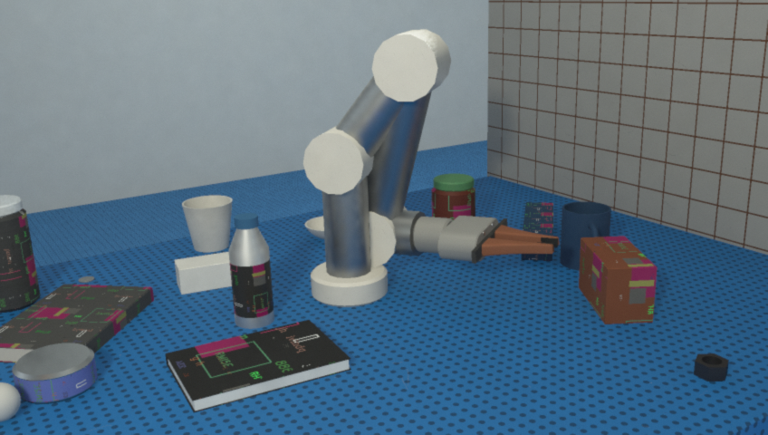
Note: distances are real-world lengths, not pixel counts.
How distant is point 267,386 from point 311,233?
1.827 ft

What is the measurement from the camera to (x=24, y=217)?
1.076 meters

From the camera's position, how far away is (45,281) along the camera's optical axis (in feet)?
3.920

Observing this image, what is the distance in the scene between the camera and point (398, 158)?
103.4 centimetres

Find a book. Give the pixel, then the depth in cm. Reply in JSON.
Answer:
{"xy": [254, 364], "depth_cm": 88.0}

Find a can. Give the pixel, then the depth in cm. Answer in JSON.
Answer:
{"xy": [54, 372], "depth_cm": 83.3}

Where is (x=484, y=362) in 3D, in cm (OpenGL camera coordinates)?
(11.6, -16.7, -90.1)

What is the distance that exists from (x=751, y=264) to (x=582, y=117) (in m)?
0.439

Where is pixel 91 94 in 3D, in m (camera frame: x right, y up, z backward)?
(-1.493, 0.627, -3.981)

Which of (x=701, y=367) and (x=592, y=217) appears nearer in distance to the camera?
(x=701, y=367)

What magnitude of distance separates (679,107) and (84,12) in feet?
11.011

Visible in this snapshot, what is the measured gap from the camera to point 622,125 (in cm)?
140.3

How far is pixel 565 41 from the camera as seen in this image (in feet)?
4.858

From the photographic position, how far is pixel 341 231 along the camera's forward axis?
3.457 feet

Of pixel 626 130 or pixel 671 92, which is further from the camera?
pixel 626 130

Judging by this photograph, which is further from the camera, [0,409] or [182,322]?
[182,322]

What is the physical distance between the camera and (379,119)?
0.995 metres

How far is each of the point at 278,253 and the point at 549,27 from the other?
2.266 feet

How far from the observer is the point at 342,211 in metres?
1.045
